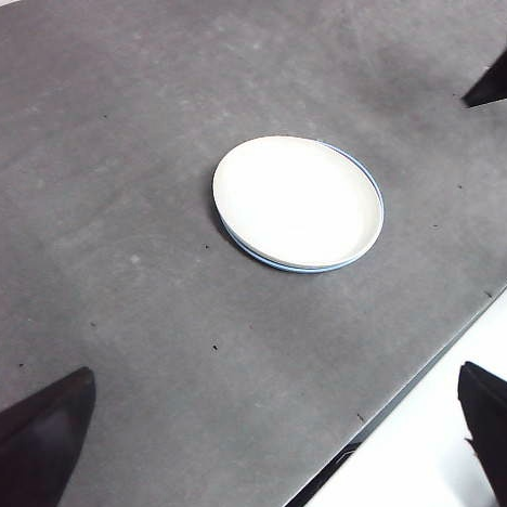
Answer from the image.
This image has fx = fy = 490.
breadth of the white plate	20 centimeters.
